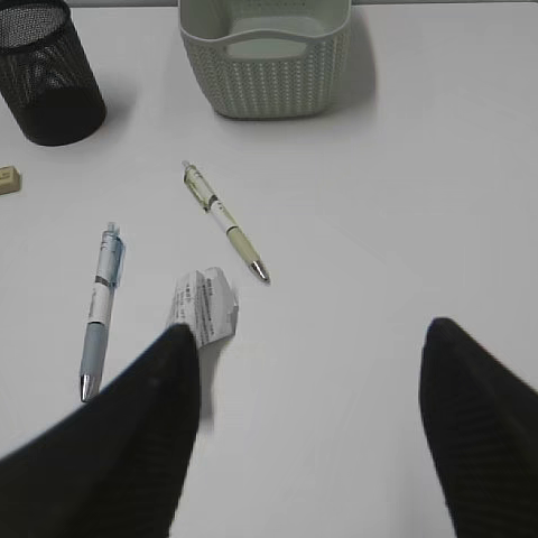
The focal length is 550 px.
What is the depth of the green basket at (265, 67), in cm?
46.6
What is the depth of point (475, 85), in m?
0.538
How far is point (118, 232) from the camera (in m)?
0.436
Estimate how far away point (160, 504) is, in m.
0.095
